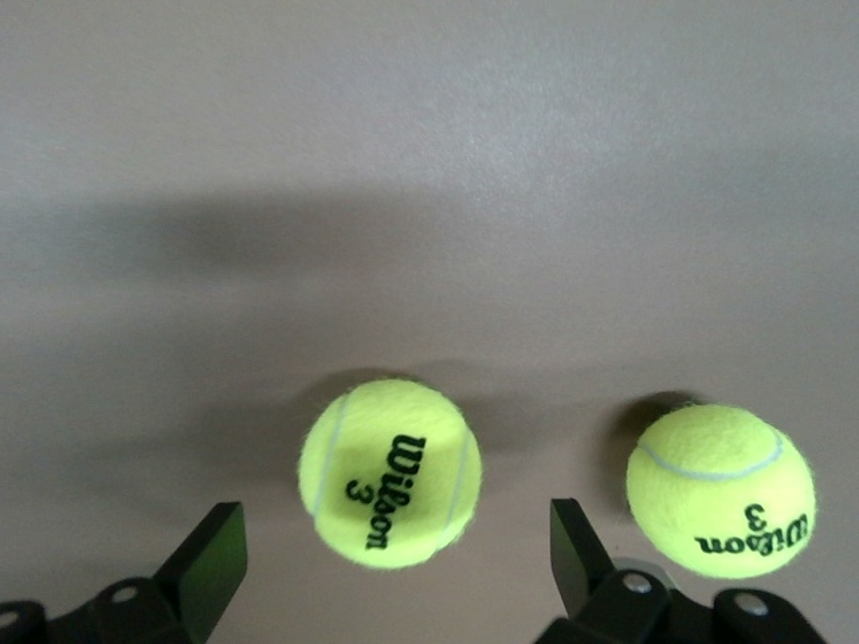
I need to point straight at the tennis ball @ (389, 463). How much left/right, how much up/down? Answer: Left 0.3 cm, up 1.5 cm
